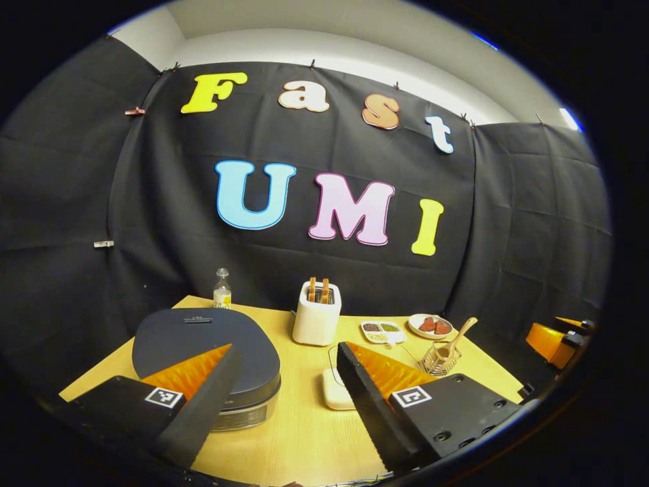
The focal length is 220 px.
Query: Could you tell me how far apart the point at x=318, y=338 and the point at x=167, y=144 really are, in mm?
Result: 1076
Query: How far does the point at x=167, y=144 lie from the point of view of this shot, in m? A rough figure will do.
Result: 0.68
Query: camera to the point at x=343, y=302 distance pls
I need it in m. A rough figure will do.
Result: 0.90
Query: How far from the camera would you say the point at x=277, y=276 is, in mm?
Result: 834
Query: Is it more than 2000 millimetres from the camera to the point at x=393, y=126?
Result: No.
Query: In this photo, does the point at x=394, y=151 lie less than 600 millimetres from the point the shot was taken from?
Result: No.
